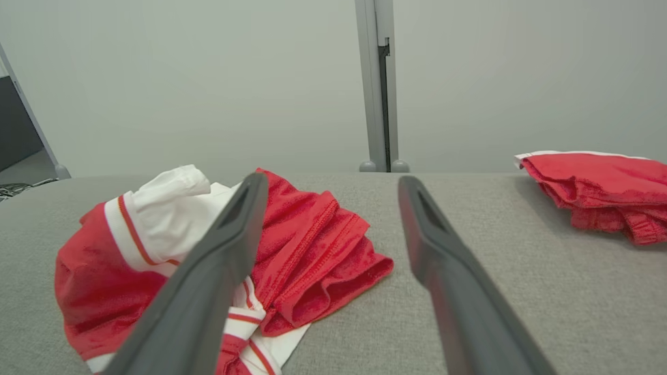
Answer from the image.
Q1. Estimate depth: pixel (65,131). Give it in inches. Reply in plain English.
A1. The distance between the lens and pixel (65,131) is 36.5 in.

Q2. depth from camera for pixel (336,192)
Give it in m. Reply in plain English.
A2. Looking through the camera, pixel (336,192) is about 0.399 m away.

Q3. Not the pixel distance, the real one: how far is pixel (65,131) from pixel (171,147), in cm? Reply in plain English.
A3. The actual distance between pixel (65,131) and pixel (171,147) is close to 35.8 cm.

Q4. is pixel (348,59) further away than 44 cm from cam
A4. yes

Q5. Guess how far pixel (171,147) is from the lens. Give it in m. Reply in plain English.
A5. The z-distance from the camera to pixel (171,147) is 0.855 m.

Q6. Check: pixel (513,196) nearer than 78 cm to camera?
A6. yes

